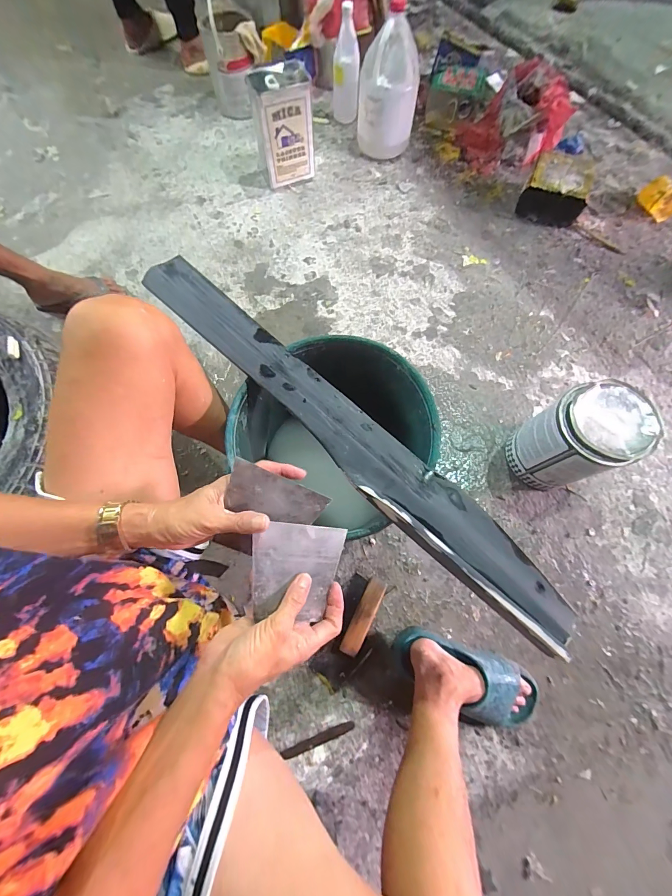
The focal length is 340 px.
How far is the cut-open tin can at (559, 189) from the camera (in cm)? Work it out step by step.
Opposite edges: (568, 154), (544, 226)
Actual span ≈ 22.6 cm
Span in pixels = sqrt((568 - 544)^2 + (226 - 154)^2) = 76 px
Distance from the camera = focal length * actual span / span in pixels = 340 * 22.6 / 76 = 101.1 cm
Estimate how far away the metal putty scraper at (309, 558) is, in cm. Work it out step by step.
Opposite edges: (300, 524), (300, 622)
Actual span ≈ 10.3 cm
Span in pixels = 622 - 524 = 98 px
Distance from the camera = focal length * actual span / span in pixels = 340 * 10.3 / 98 = 35.7 cm
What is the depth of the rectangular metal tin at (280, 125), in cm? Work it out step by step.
Opposite edges: (275, 64), (295, 185)
Actual span ≈ 35.9 cm
Span in pixels = sqrt((295 - 275)^2 + (185 - 64)^2) = 123 px
Distance from the camera = focal length * actual span / span in pixels = 340 * 35.9 / 123 = 99.2 cm
